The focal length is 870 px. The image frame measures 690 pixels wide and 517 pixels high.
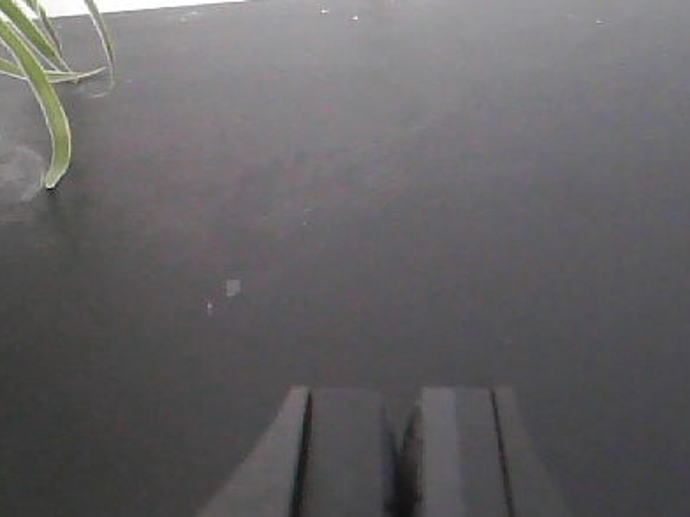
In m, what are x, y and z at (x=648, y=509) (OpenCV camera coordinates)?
(0.097, 0.080, 0.278)

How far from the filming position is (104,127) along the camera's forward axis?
0.612 m

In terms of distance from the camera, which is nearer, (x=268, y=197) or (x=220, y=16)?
(x=268, y=197)

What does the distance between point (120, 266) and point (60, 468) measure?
13.5 centimetres

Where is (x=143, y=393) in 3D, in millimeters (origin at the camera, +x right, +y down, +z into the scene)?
(-80, 54, 360)

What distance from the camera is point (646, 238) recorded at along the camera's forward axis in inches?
16.11

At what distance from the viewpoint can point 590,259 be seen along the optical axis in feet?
1.314

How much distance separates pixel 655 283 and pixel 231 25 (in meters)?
0.508

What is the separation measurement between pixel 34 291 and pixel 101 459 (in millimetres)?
130

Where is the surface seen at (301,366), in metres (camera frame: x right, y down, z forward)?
(-0.018, 0.045, 0.367)

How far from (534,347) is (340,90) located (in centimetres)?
32.6

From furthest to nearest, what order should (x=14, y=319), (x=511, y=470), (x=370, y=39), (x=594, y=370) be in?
(x=370, y=39)
(x=14, y=319)
(x=594, y=370)
(x=511, y=470)

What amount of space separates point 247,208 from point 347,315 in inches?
4.93

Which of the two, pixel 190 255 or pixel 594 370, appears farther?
pixel 190 255

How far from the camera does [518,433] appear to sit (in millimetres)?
106

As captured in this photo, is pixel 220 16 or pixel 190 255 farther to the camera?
pixel 220 16

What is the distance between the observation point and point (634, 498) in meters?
0.284

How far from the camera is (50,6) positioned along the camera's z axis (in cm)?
82.6

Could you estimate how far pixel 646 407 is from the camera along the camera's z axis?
0.311 metres

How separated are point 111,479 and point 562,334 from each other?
18.1 centimetres

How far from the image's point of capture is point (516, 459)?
3.96 inches

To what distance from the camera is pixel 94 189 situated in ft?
1.737

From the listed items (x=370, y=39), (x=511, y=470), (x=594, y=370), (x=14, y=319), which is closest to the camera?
(x=511, y=470)
